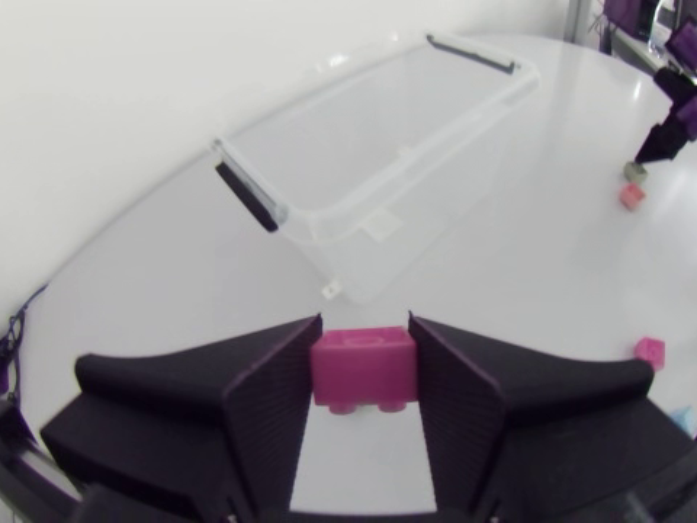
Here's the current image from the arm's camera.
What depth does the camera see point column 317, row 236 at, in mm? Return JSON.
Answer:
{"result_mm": 182}
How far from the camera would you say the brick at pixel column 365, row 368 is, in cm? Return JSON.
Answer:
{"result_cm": 9.2}
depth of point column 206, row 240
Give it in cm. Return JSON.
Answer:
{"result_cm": 42.4}
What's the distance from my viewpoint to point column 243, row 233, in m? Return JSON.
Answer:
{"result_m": 0.418}
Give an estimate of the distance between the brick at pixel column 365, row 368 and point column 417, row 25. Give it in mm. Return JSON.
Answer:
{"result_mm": 790}
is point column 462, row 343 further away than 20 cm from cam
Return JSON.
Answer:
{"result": false}
